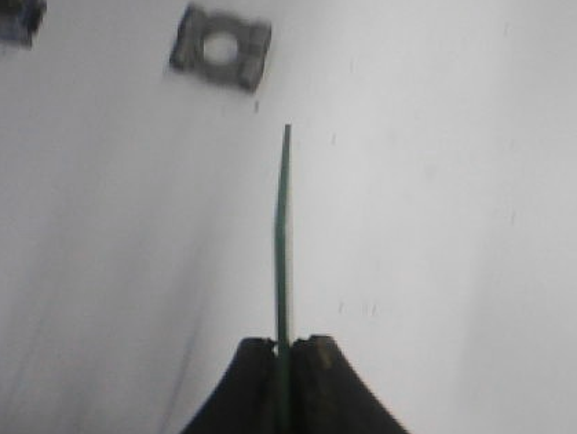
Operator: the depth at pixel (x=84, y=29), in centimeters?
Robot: 41.3
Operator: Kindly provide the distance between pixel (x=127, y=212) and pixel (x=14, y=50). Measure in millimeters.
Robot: 130
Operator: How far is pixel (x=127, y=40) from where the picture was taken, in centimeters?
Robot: 41.0
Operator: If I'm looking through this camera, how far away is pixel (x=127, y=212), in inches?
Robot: 14.5
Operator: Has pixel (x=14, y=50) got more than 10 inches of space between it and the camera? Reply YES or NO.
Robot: YES
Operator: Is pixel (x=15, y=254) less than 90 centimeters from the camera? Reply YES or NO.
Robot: YES
